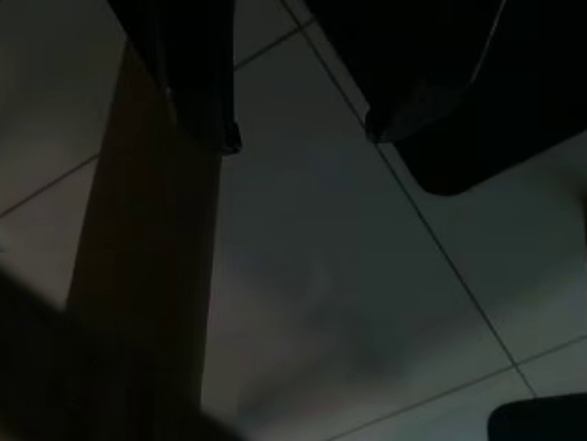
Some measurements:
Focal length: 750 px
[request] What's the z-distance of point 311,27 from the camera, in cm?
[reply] 77.4
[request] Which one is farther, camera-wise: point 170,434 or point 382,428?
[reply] point 382,428
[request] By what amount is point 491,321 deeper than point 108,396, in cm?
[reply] 91.4
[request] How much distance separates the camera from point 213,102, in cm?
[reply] 9.5
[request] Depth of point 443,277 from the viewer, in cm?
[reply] 94.6
